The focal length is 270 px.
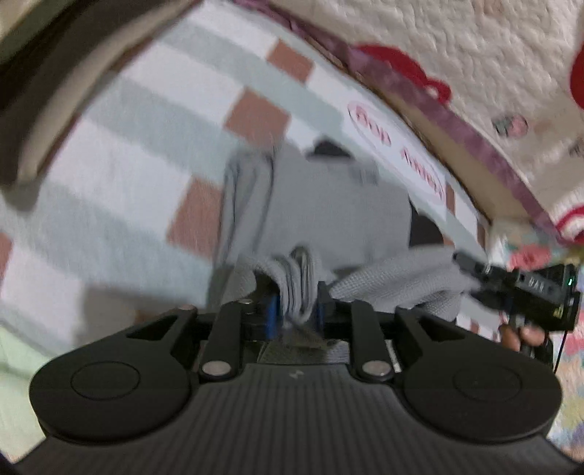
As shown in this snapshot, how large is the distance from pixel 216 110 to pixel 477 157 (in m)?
0.51

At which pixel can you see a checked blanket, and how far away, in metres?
(128,175), 0.208 metres

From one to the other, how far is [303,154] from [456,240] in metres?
0.39

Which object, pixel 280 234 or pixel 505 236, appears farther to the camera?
pixel 505 236

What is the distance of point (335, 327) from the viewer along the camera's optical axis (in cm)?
9.7

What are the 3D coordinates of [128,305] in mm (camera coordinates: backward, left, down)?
(-190, 139, 65)

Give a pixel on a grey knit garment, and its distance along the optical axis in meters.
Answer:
(329,205), 0.305 meters

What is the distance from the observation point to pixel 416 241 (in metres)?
0.41

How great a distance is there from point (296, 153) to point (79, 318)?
27.6 centimetres

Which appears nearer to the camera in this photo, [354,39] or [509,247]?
[354,39]

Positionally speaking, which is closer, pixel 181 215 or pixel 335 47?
pixel 181 215

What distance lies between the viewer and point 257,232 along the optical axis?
0.822ft

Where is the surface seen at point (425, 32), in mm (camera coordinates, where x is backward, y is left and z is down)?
(-299, -196, -292)

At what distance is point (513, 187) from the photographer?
1.563ft

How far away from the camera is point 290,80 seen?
332mm

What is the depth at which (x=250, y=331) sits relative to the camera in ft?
0.30

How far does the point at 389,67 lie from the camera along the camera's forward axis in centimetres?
38.0

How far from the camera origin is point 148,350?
6.3 cm

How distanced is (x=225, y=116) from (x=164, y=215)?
12.5 centimetres
